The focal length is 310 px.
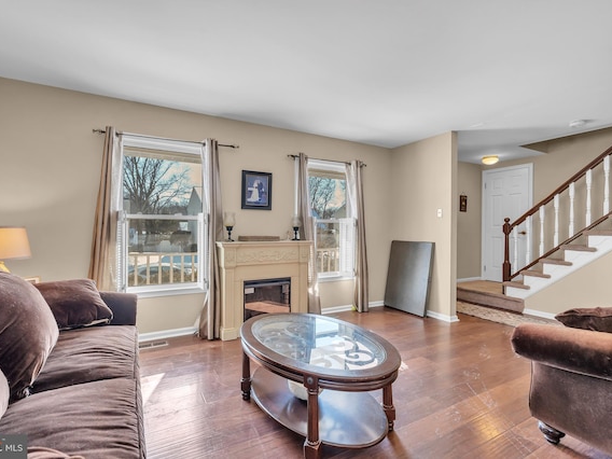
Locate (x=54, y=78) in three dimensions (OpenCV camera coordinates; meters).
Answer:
(-2.19, -1.32, 2.61)

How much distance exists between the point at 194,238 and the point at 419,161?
3.34 metres

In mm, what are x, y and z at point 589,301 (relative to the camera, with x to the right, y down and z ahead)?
(3428, 866, 3820)

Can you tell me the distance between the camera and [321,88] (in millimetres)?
2861

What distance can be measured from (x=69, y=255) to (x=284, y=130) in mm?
2776

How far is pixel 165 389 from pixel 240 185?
2.29 m

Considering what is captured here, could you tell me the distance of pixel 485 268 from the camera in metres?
6.01

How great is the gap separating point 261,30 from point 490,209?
556 centimetres

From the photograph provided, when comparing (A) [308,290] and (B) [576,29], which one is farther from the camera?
(A) [308,290]

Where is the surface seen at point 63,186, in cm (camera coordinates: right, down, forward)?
(-230, -40, 284)

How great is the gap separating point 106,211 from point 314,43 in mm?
2427

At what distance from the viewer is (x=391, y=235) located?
197 inches

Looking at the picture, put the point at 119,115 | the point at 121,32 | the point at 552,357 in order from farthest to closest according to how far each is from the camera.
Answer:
the point at 119,115, the point at 121,32, the point at 552,357

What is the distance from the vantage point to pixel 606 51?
2288 mm

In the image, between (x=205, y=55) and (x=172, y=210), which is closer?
(x=205, y=55)

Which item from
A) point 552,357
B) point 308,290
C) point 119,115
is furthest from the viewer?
point 308,290

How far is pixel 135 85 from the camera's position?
9.12 ft

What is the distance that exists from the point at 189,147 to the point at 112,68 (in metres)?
1.08

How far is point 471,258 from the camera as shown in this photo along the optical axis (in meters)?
5.98

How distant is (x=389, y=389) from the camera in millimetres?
1798

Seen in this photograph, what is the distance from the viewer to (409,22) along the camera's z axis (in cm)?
194

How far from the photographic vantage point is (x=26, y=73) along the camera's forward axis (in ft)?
8.35
